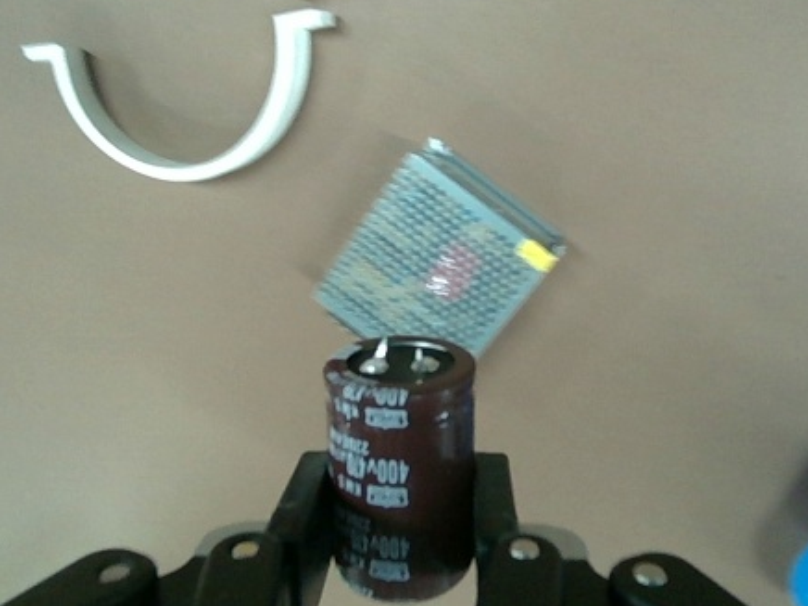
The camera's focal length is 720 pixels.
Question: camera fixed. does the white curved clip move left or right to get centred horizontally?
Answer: right

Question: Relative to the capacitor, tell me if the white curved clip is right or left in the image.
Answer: left

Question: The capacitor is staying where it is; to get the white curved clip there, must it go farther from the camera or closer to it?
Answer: closer

